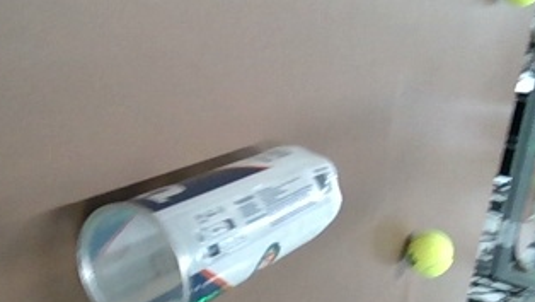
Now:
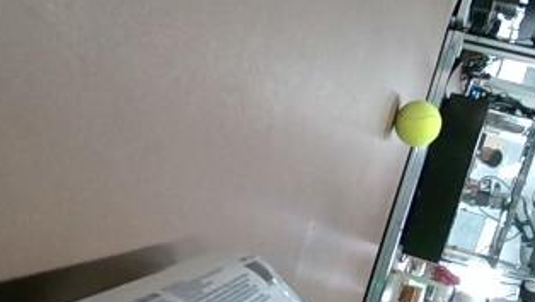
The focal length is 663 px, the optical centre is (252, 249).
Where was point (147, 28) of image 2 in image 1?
out of view
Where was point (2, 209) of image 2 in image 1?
[151, 104]
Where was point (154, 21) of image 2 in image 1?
out of view
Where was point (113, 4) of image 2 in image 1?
out of view
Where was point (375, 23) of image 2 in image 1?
out of view
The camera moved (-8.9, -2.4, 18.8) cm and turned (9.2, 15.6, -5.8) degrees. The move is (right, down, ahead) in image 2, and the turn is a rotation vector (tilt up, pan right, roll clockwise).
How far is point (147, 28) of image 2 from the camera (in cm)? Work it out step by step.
Same point in image 1: out of view, so can't triangulate
Estimated depth ≈ 22.6 cm
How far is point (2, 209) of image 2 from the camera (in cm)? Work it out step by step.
Same point in image 1: (151, 104)
Lens distortion: small
Corrected for the turn = (151, 104) rotated by (-9.2, -15.6, 5.8) degrees = (-31, 187)
Disparity in x = -31 - 2 = -33 px
Pixels from centre = -31 - 252 = -283 px
Depth = (focal length × move right - pixels from centre × move ahead) / disparity = (663 × (-8.9) - (-283) × 18.8) / (-33) = (-5900.7 - (-5320.4)) / (-33) = -580.3 / (-33) = 17.6 cm
